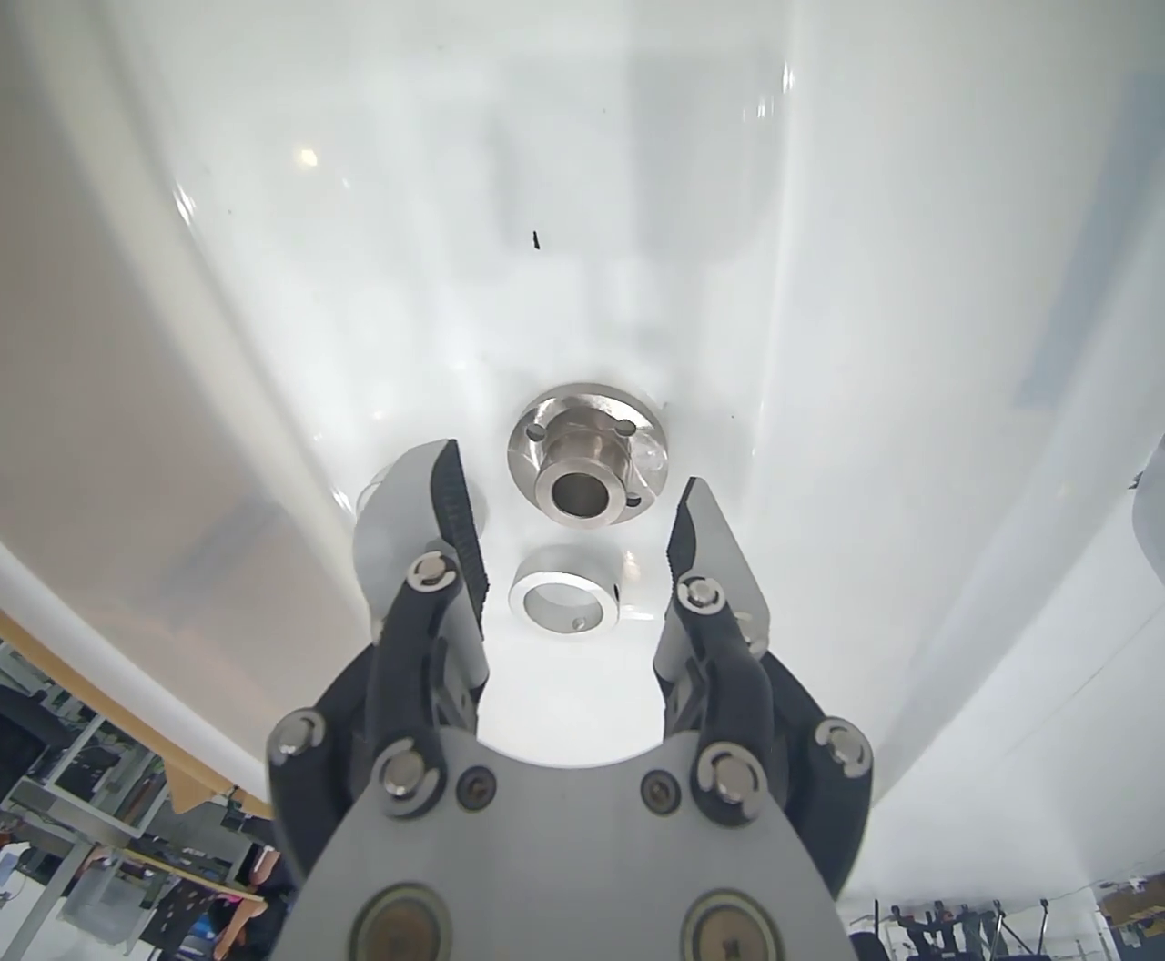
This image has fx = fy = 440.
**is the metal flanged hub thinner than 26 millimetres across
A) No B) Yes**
A

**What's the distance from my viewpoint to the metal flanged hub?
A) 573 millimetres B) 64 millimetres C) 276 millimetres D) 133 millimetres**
D

